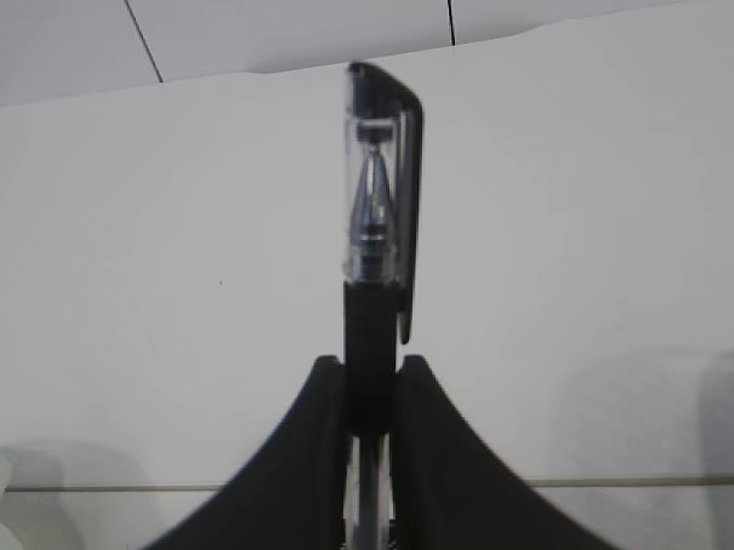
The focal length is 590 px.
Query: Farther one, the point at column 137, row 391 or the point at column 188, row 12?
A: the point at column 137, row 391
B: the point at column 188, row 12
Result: B
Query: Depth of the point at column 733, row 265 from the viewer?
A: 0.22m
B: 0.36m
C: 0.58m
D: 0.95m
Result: B
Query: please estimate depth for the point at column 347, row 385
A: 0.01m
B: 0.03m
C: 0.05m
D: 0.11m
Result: D
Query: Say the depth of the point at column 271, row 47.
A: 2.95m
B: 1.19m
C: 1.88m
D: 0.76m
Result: D
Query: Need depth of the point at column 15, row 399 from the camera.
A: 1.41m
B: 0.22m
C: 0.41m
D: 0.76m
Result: C
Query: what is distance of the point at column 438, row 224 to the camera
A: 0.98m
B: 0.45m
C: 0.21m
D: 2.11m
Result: B
